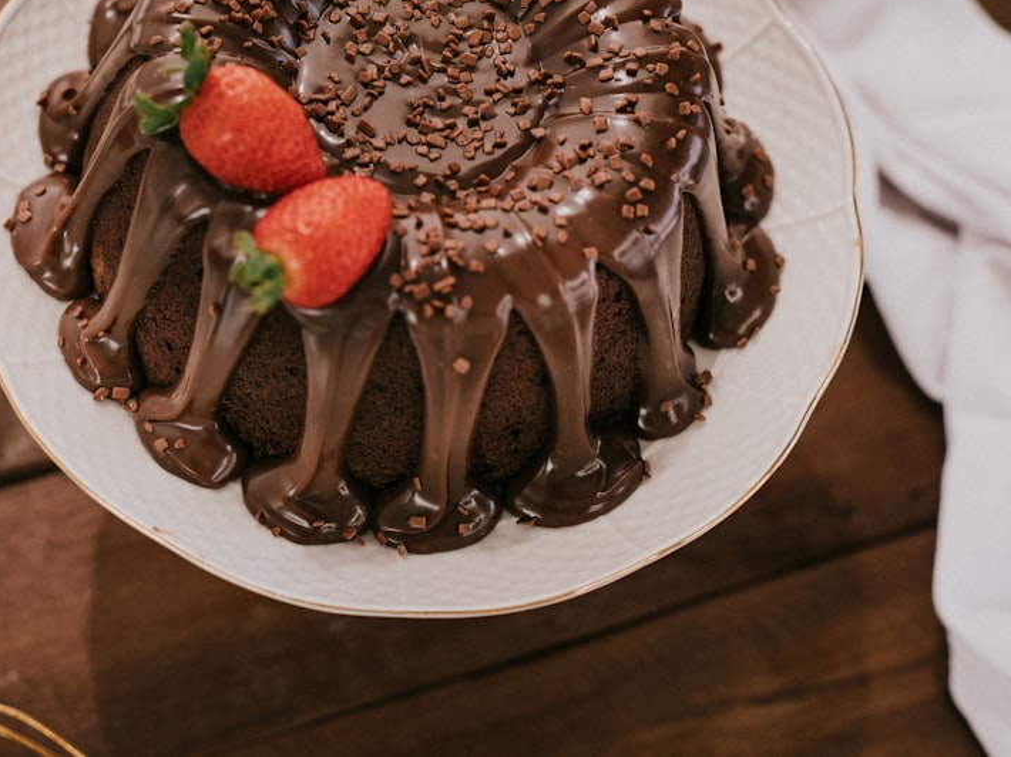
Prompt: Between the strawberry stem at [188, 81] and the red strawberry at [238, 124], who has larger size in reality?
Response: the red strawberry

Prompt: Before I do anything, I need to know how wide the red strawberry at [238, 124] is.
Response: ~2.9cm

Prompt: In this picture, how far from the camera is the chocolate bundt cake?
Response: ~56.0cm

